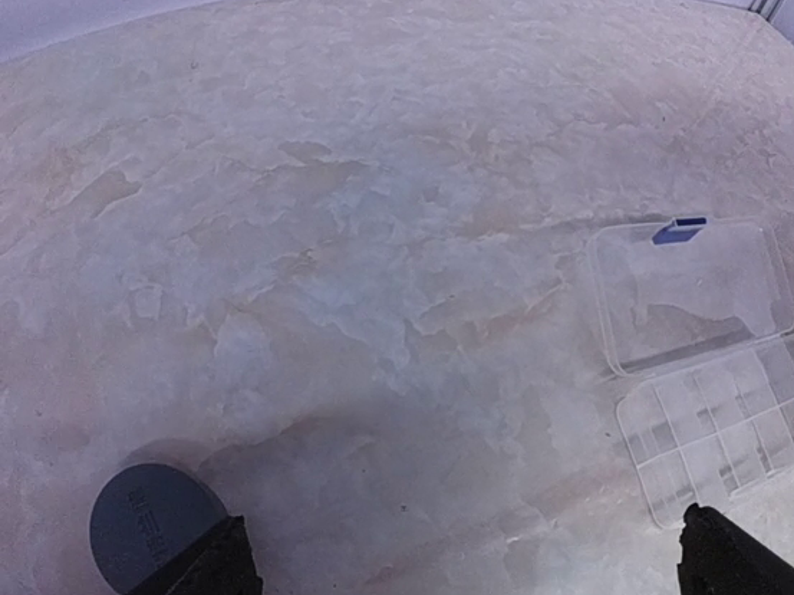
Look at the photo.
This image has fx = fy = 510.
[request] What advance is still needed to bring the fingertips level with the container located at [732, 406], in cm?
[reply] 11.3
[request] What's the sideways correction so the jaws line up with the container located at [732, 406], in cm? Positive means right.
[reply] 13.4
